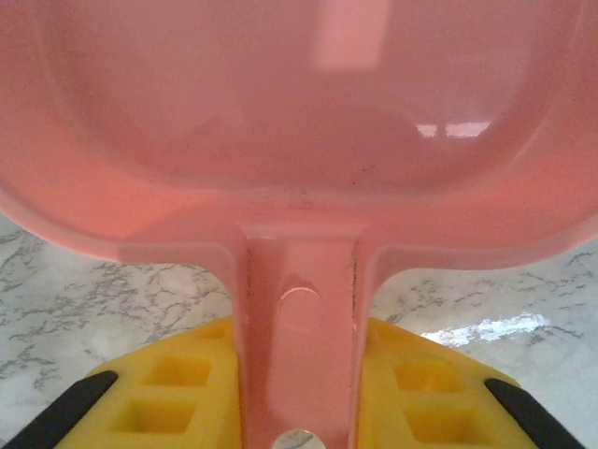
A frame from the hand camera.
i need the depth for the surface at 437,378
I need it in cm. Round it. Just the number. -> 7
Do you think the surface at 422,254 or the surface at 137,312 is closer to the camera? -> surface at 422,254
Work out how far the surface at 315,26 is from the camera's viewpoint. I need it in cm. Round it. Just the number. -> 9
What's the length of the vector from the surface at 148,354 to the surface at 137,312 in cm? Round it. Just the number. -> 3
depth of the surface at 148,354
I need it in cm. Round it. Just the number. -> 7
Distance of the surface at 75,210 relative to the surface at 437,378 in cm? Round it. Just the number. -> 8
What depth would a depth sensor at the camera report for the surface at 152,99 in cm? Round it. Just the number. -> 9
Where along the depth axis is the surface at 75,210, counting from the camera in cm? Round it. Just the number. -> 7
